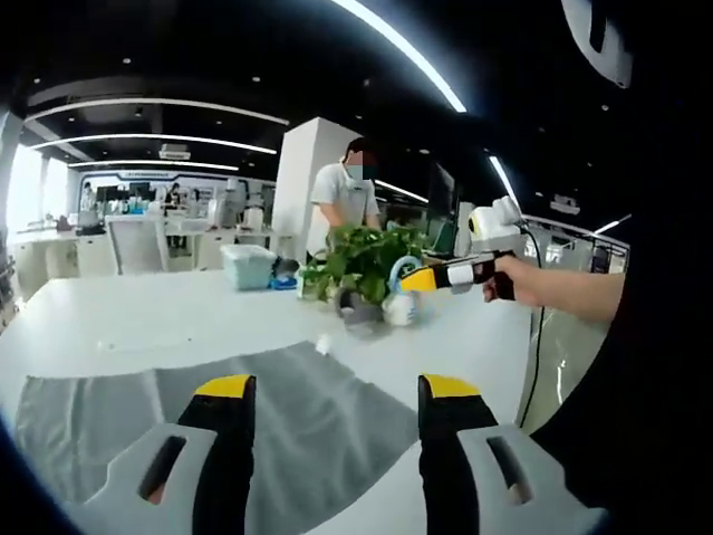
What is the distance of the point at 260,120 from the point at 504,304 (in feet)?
13.949

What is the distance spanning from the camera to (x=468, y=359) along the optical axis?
0.533 m

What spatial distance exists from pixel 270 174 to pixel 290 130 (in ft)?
6.826

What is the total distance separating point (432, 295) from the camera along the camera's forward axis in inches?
43.32

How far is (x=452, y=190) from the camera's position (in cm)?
184.2

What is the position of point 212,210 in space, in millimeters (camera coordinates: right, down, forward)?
(-2188, -880, 3060)

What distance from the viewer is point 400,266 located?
2.234 ft

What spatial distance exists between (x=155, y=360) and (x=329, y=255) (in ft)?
1.914

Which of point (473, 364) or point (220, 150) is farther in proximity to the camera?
point (220, 150)

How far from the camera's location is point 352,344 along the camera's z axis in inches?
21.76

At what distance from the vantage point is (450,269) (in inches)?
11.12

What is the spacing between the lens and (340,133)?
327.8 centimetres

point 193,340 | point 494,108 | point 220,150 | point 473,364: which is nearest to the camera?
point 193,340

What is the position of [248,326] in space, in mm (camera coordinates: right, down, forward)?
(-272, 149, 539)

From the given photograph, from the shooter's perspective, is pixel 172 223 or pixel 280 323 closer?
pixel 280 323

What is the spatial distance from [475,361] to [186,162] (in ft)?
21.531

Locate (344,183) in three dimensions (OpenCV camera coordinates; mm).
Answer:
(-82, -581, 1572)

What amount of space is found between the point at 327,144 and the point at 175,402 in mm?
3592

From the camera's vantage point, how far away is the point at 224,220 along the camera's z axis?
2.995m

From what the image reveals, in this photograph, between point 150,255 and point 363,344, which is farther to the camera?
point 150,255

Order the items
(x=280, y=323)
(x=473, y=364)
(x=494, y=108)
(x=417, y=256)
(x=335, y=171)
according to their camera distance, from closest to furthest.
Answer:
(x=473, y=364), (x=280, y=323), (x=417, y=256), (x=335, y=171), (x=494, y=108)

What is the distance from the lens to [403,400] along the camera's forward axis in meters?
0.370

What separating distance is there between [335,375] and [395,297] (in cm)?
33.2
